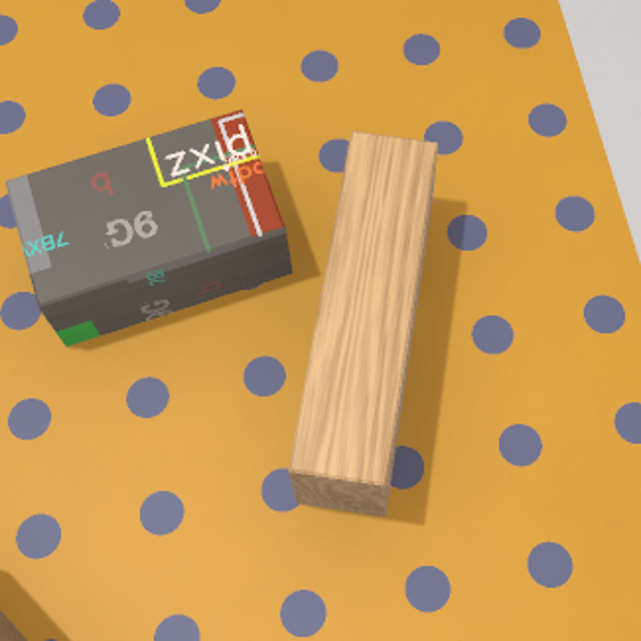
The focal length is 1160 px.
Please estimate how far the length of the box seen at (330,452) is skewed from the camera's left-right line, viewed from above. roughly 80 degrees
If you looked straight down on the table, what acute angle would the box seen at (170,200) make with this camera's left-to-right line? roughly 19 degrees
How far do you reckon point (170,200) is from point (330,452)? roughly 94 mm
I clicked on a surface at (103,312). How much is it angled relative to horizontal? roughly 90 degrees
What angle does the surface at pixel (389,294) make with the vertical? roughly 90 degrees
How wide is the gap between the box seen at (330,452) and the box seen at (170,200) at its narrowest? roughly 15 mm
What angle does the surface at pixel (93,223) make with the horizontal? roughly 0 degrees
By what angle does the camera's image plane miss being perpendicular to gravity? roughly 22 degrees
